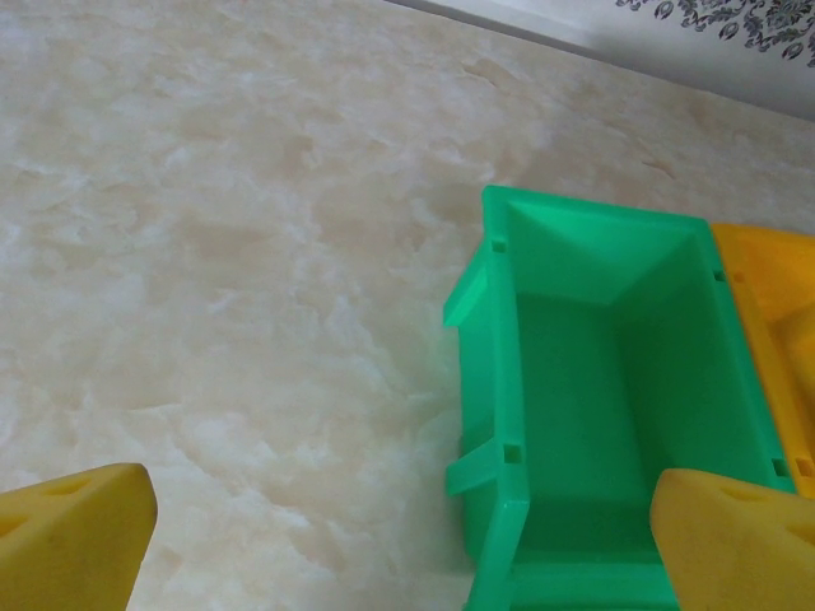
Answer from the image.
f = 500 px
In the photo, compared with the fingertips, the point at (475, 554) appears lower.
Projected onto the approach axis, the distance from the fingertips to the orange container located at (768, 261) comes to 186 millimetres.
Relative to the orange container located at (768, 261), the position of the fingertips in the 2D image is lower.
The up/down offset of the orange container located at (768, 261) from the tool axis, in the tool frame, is 23 millimetres down.
